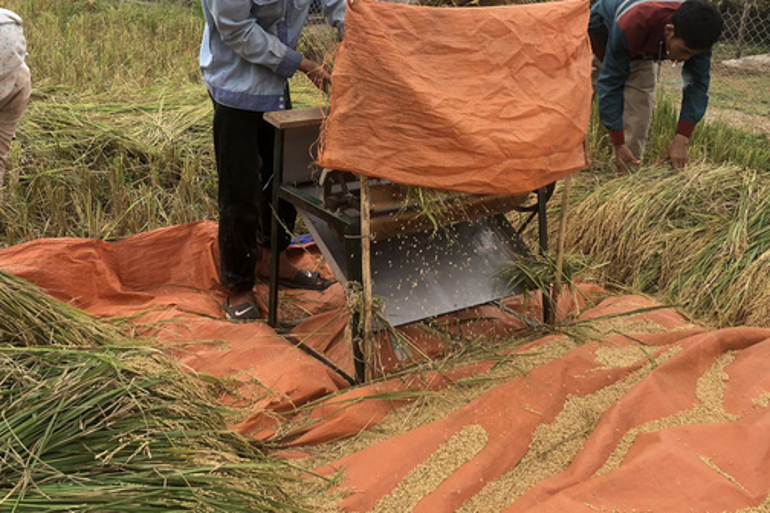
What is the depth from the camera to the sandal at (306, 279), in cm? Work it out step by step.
Opposite edges: (279, 277), (334, 282)
Real span across the line of sight ≈ 24.6 cm
Span in pixels = √((334 − 279)² + (282 − 277)²) = 55 px
Focal length ≈ 760 px
Depth = focal length × real span ÷ span in pixels = 760 × 24.6 ÷ 55 = 339.9 cm
